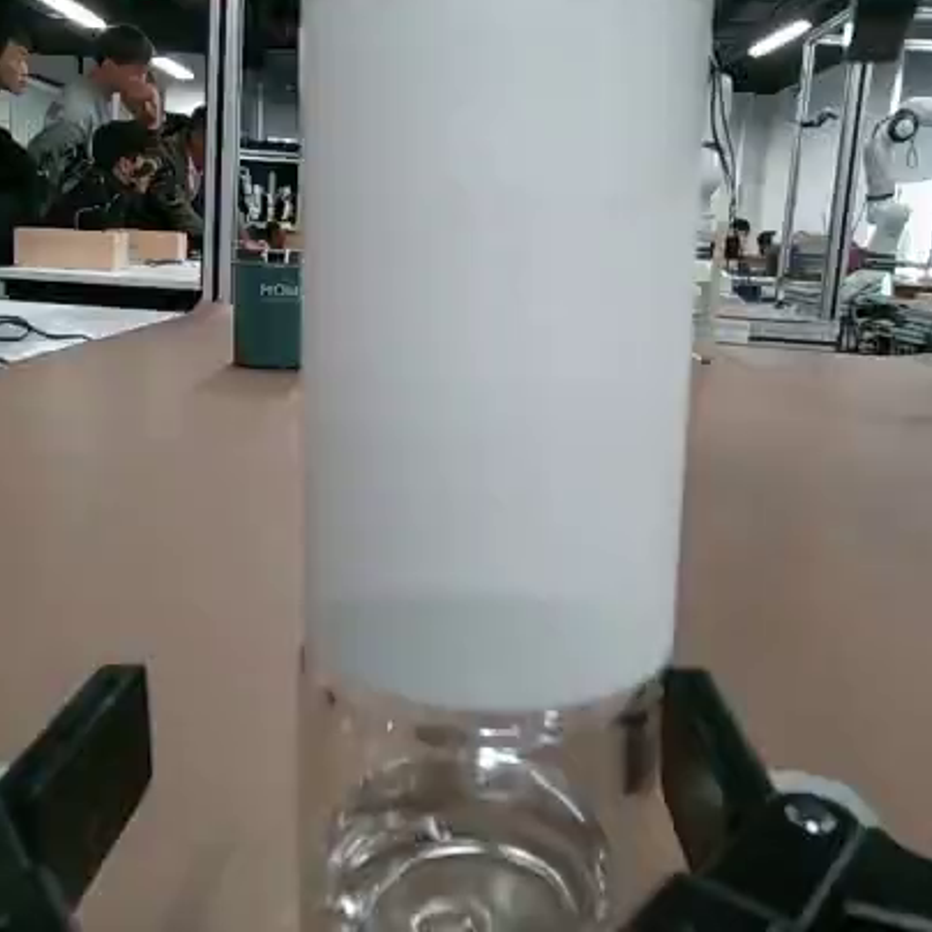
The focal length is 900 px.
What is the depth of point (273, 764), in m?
0.23
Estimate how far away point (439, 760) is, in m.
0.13
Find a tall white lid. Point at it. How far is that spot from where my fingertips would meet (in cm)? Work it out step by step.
Where the fingertips would meet: pixel (408, 681), depth ≈ 15.6 cm
Tall white lid: pixel (499, 238), depth ≈ 11.3 cm
Ahead = object depth - fingertip depth = 11.3 - 15.6 = -4.3 cm
Right of the fingertips ≈ 1.4 cm
Down from the fingertips ≈ -7.0 cm
Distance = √(ahead² + right² + down²) = √((-4.3)² + 1.4² + (-7.0)²) = 8.3 cm
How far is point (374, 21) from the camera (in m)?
0.11
